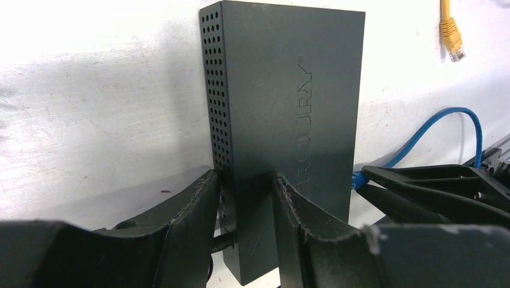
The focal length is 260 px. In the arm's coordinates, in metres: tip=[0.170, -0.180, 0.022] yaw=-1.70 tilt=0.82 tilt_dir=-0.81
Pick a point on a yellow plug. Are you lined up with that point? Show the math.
Yellow plug: at (450, 34)
Where the gripper would land if lowered vertically: (244, 176)
Offset right in the image ≈ 0.240 m
Offset up in the image ≈ 0.096 m
Image right, in the arm's axes = (cos(yaw), sin(yaw)) = (cos(-1.70), sin(-1.70)) = (-0.129, -0.992)
Image up, in the arm's axes = (-sin(yaw), cos(yaw)) = (0.992, -0.129)
Move = offset right * image right + offset up * image up = 0.240 * (-0.129, -0.992) + 0.096 * (0.992, -0.129) = (0.064, -0.250) m
Goal = tip + move = (0.170, -0.180) + (0.064, -0.250) = (0.234, -0.430) m
Length of the move = sqrt(0.064^2 + (-0.250)^2) = 0.258 m
Lined up (within 0.02 m)? 0.258 >= 0.02, so no
